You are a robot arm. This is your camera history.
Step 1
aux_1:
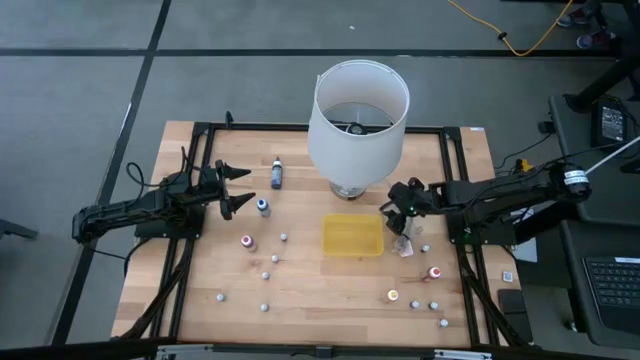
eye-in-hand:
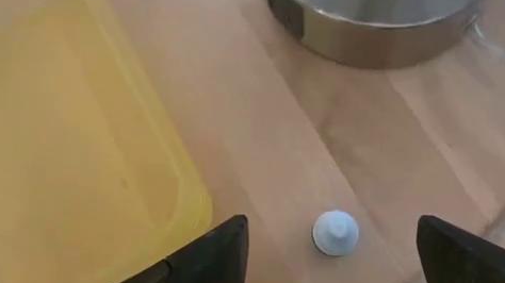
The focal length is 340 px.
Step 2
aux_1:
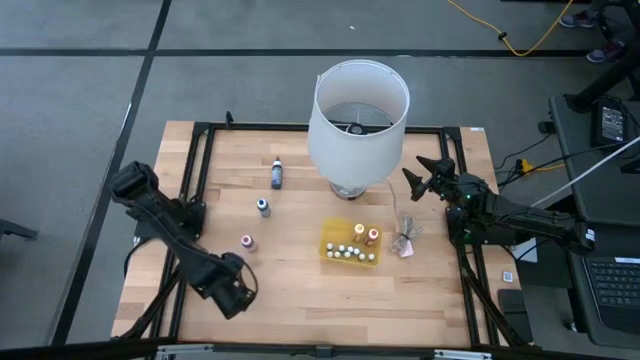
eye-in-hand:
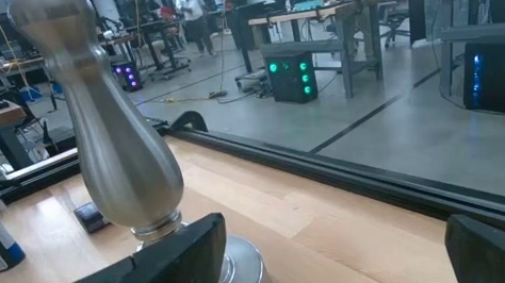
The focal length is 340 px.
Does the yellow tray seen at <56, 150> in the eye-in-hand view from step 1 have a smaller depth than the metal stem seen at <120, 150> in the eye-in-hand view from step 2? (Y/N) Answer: Y
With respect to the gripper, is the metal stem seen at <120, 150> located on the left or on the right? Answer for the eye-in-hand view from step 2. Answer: left
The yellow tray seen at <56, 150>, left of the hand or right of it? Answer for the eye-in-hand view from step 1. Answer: left
